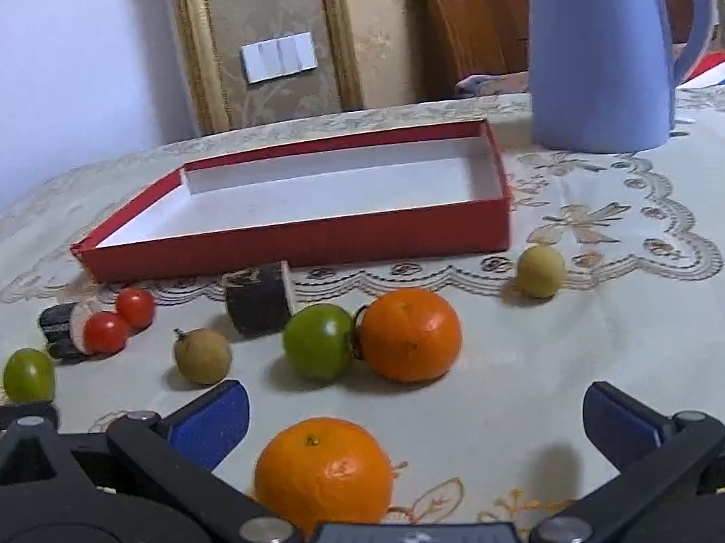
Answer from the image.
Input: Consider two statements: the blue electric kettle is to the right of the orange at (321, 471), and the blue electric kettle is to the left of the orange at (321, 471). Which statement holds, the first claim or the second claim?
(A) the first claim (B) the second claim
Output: A
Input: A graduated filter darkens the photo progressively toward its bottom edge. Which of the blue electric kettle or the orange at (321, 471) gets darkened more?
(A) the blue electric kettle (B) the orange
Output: B
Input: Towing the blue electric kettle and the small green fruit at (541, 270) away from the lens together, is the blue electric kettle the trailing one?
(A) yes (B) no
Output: B
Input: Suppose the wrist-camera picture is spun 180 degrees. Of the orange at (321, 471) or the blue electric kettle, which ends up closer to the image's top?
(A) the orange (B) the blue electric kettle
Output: A
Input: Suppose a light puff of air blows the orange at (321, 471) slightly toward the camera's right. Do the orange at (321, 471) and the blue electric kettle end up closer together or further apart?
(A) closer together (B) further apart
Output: A
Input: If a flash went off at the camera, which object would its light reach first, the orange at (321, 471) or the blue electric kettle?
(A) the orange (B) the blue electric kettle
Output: A
